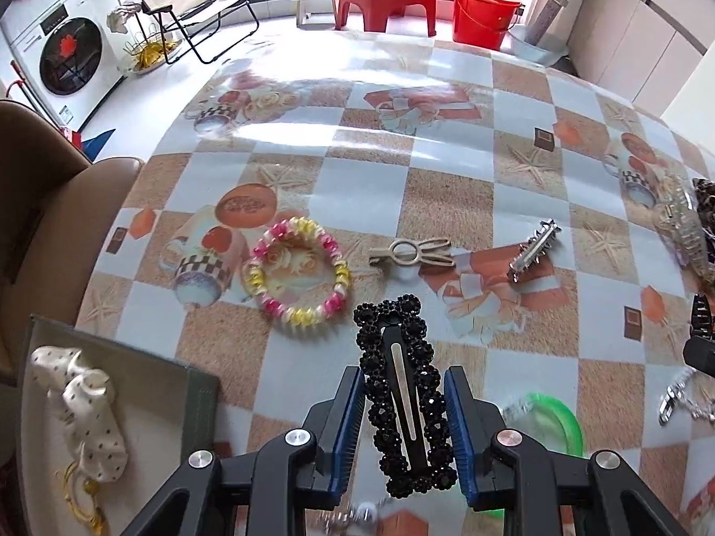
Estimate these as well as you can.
What distance is the long black beaded hair clip from the camera at (metres)? Roughly is fine. 0.12 m.
